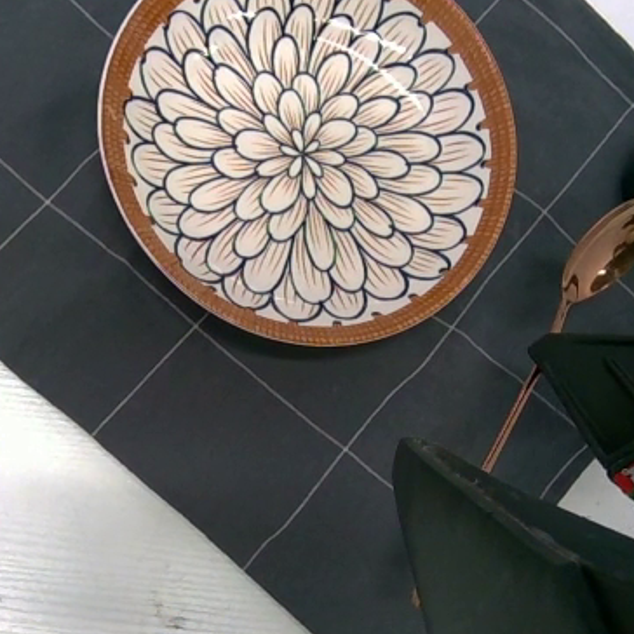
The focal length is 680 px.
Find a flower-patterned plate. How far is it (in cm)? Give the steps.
Location: (307, 126)
Edge pixels: (101, 143), (514, 143)
Apparent size = 514 - 101 = 413 px
Physical size ≈ 20.3 cm
Depth = focal length × physical size / apparent size = 680 × 20.3 / 413 = 33.4 cm
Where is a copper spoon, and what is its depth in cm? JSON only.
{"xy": [626, 234], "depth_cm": 31.6}
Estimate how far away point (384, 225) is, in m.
0.35
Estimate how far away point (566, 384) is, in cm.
27.8
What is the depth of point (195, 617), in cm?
33.0
